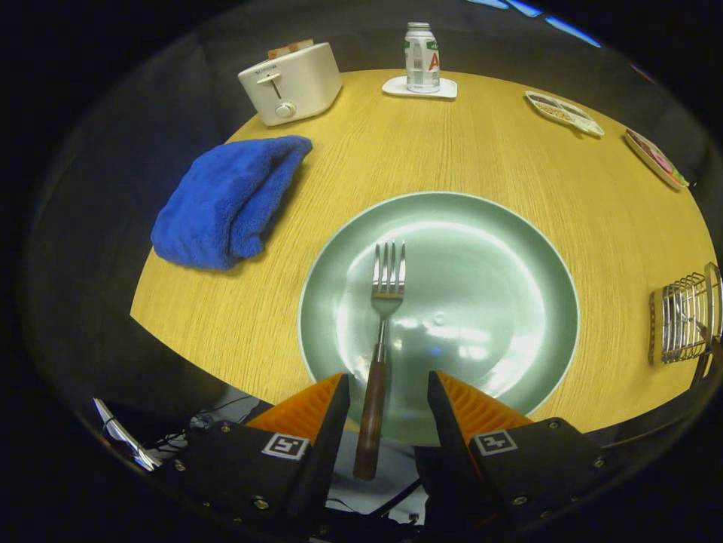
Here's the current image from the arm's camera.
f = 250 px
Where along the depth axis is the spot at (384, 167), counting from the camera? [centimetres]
23.4 centimetres, roughly.

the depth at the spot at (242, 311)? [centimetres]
Maybe 19.6 centimetres.

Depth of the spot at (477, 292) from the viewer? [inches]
The depth is 6.3 inches.

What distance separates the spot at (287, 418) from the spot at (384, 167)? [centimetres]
25.1 centimetres or so.

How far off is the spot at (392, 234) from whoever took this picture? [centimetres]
Its depth is about 18.1 centimetres.

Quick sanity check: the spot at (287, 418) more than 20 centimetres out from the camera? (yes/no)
No.

